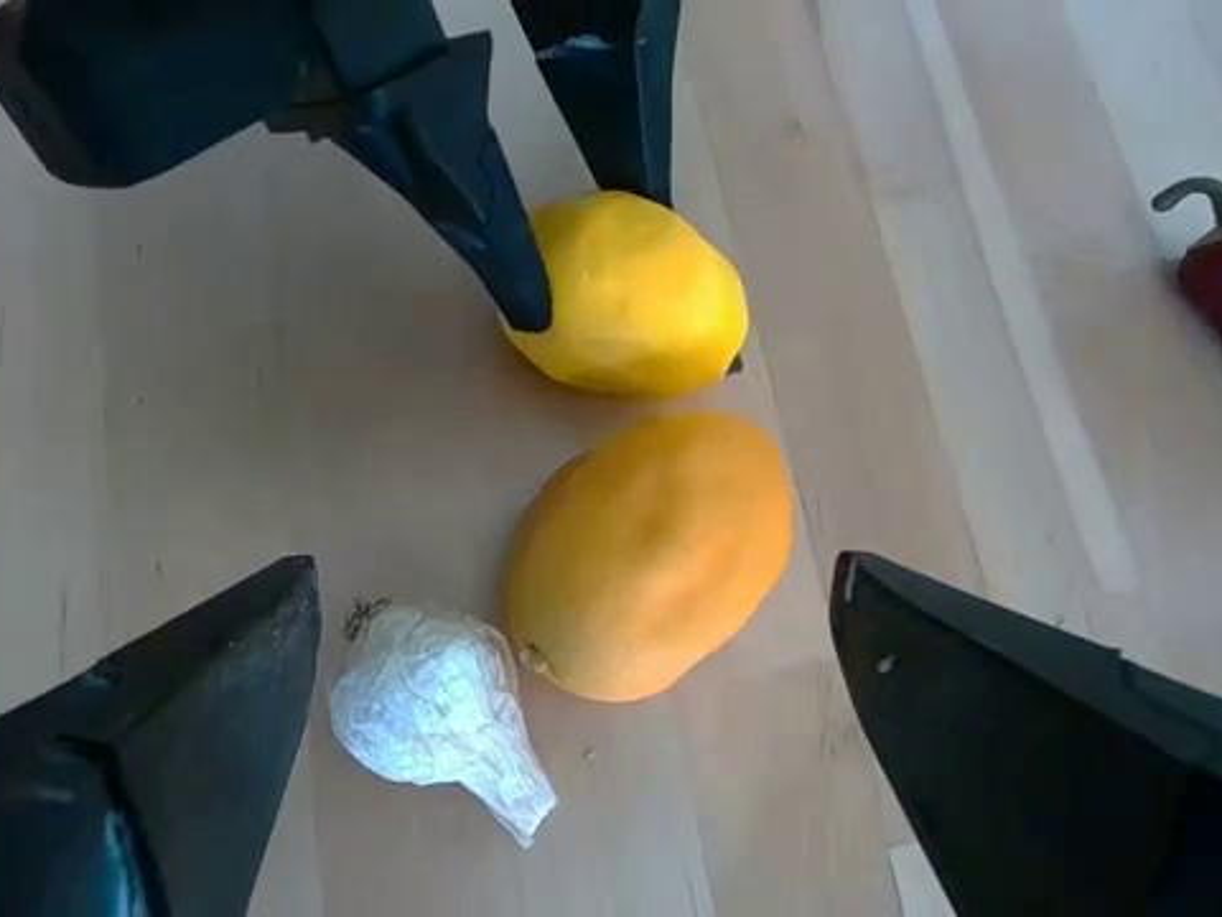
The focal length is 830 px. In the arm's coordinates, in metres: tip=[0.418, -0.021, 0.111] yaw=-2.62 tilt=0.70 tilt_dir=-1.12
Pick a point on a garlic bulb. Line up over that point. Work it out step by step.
Garlic bulb: at (439, 714)
Going straight down, the gripper lands at: (516, 659)
Offset right in the image ≈ -0.017 m
Offset up in the image ≈ -0.012 m
Image right, in the arm's axes = (cos(yaw), sin(yaw)) = (cos(-2.62), sin(-2.62)) = (-0.867, -0.498)
Image up, in the arm's axes = (-sin(yaw), cos(yaw)) = (0.498, -0.867)
Move = offset right × image right + offset up × image up = -0.017 × (-0.867, -0.498) + (-0.012) × (0.498, -0.867) = (0.009, 0.019) m
Goal = tip + move = (0.418, -0.021) + (0.009, 0.019) = (0.427, -0.002) m
Distance to move = √(0.009² + 0.019²) = 0.021 m
Lined up to begin with (within 0.02 m)? 0.021 ≥ 0.02, so no
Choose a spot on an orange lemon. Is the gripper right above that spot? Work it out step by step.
Orange lemon: at (650, 554)
Going straight down, the gripper lands at: (516, 659)
Offset right in the image ≈ 0.026 m
Offset up in the image ≈ 0.020 m
Image right, in the arm's axes = (cos(yaw), sin(yaw)) = (cos(-2.62), sin(-2.62)) = (-0.867, -0.498)
Image up, in the arm's axes = (-sin(yaw), cos(yaw)) = (0.498, -0.867)
Move = offset right × image right + offset up × image up = 0.026 × (-0.867, -0.498) + 0.020 × (0.498, -0.867) = (-0.013, -0.030) m
Goal = tip + move = (0.418, -0.021) + (-0.013, -0.030) = (0.405, -0.051) m
Distance to move = √((-0.013)² + (-0.030)²) = 0.033 m
Lined up (within 0.02 m)? 0.033 ≥ 0.02, so no
